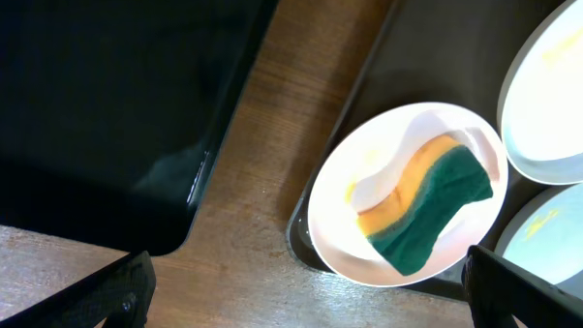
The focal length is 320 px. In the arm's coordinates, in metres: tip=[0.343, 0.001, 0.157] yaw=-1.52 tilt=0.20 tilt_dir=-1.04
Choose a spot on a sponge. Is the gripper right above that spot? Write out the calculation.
Sponge: at (444, 182)
Going straight down, the gripper lands at: (272, 122)
Error right in the image ≈ 0.136 m
Error up in the image ≈ -0.046 m
Image right, in the arm's axes = (cos(yaw), sin(yaw)) = (cos(-1.52), sin(-1.52)) = (0.051, -0.999)
Image up, in the arm's axes = (-sin(yaw), cos(yaw)) = (0.999, 0.051)
Move = error right × image right + error up × image up = 0.136 × (0.051, -0.999) + (-0.046) × (0.999, 0.051) = (-0.039, -0.138) m
Goal = tip + move = (0.343, 0.001) + (-0.039, -0.138) = (0.304, -0.137) m
Length of the move = √((-0.039)² + (-0.138)²) = 0.143 m
Lined up (within 0.02 m)? 0.143 ≥ 0.02, so no
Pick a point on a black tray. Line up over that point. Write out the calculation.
Black tray: at (459, 26)
Going straight down, the gripper lands at: (272, 122)
Error right in the image ≈ 0.150 m
Error up in the image ≈ 0.073 m
Image right, in the arm's axes = (cos(yaw), sin(yaw)) = (cos(-1.52), sin(-1.52)) = (0.051, -0.999)
Image up, in the arm's axes = (-sin(yaw), cos(yaw)) = (0.999, 0.051)
Move = error right × image right + error up × image up = 0.150 × (0.051, -0.999) + 0.073 × (0.999, 0.051) = (0.081, -0.146) m
Goal = tip + move = (0.343, 0.001) + (0.081, -0.146) = (0.424, -0.145) m
Length of the move = √(0.081² + (-0.146)²) = 0.167 m
Lined up before the move (within 0.02 m)? 0.167 ≥ 0.02, so no
